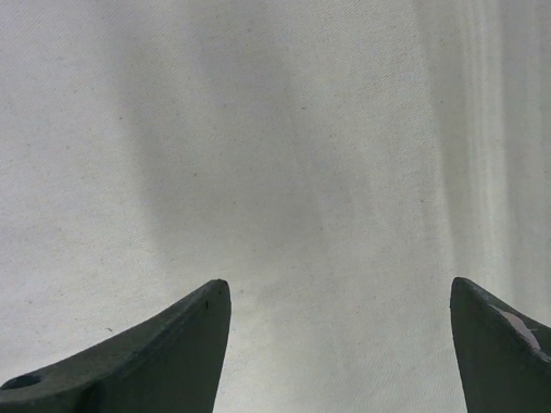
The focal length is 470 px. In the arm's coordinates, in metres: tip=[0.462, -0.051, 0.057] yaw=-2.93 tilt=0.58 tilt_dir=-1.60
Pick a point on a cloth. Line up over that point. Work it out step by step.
Cloth: at (284, 132)
Spot straight below the gripper: (323, 246)
Error right in the picture ≈ -0.014 m
Error up in the picture ≈ 0.046 m
Picture right, in the arm's axes = (cos(yaw), sin(yaw)) = (cos(-2.93), sin(-2.93)) = (-0.978, -0.210)
Picture up, in the arm's axes = (-sin(yaw), cos(yaw)) = (0.210, -0.978)
Move = error right * picture right + error up * picture up = -0.014 * (-0.978, -0.210) + 0.046 * (0.210, -0.978) = (0.023, -0.042) m
New position = tip + move = (0.462, -0.051) + (0.023, -0.042) = (0.485, -0.093) m
Length of the move = sqrt(0.023^2 + (-0.042)^2) = 0.048 m
Already lined up (within 0.02 m)? 0.048 >= 0.02, so no
